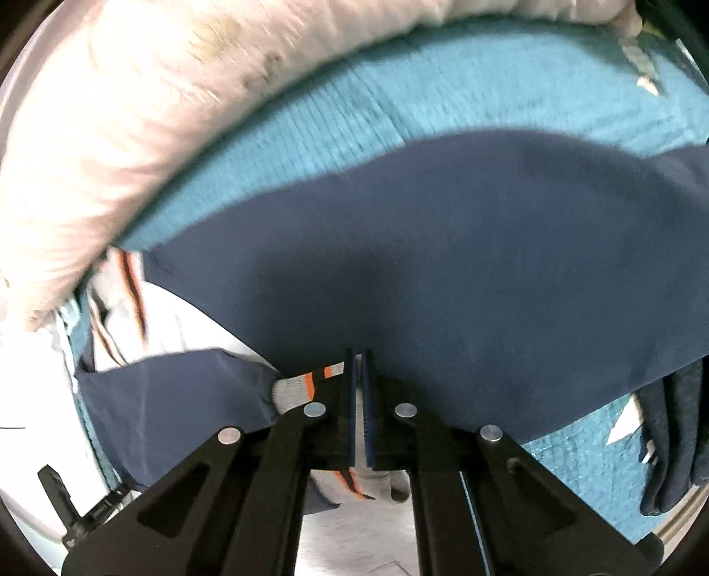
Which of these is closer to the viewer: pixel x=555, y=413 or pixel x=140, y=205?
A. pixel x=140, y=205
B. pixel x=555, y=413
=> B. pixel x=555, y=413
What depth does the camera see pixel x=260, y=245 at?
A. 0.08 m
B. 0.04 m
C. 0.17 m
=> C. 0.17 m
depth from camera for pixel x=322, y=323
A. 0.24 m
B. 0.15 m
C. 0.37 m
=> B. 0.15 m
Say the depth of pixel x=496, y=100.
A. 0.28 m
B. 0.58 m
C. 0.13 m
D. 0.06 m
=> C. 0.13 m
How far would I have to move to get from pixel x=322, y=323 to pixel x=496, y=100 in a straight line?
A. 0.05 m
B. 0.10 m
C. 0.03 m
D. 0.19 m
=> D. 0.19 m
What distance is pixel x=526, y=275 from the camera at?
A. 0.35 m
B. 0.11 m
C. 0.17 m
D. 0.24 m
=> B. 0.11 m
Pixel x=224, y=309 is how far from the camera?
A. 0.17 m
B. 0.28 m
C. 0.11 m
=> A. 0.17 m
